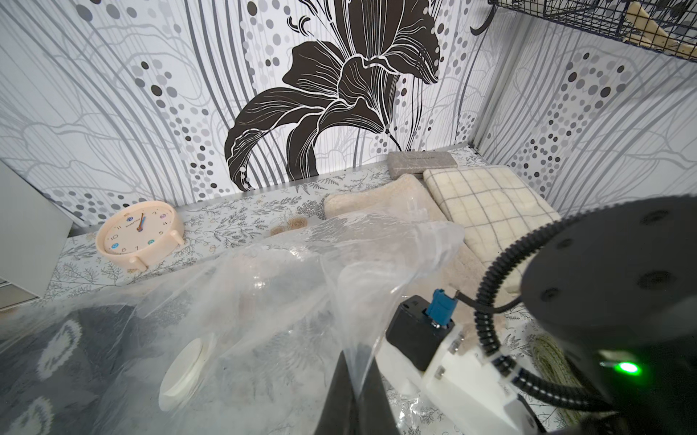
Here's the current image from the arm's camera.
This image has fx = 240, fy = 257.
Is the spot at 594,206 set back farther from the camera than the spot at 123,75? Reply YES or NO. YES
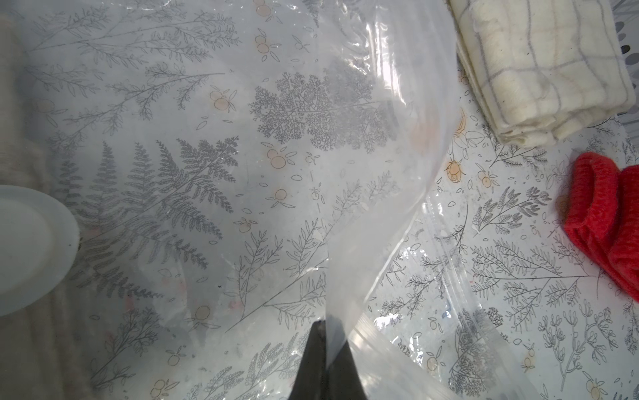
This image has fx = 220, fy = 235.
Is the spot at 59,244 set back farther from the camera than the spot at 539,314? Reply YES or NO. NO
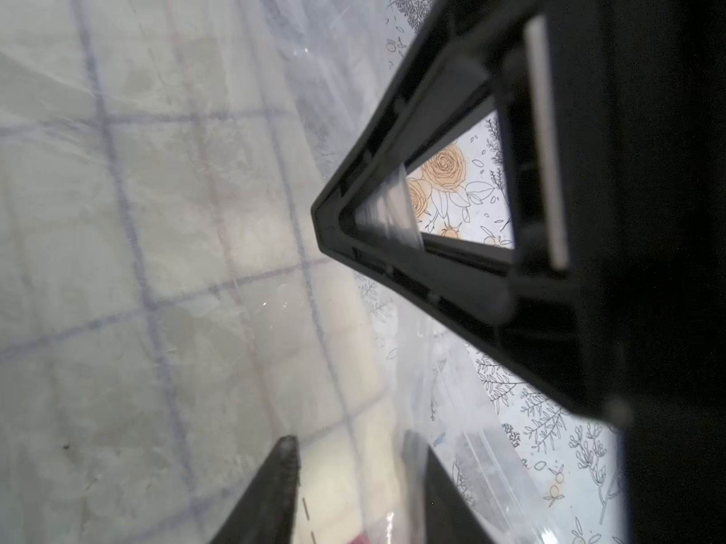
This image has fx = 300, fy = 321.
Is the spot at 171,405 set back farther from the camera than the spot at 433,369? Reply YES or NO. NO
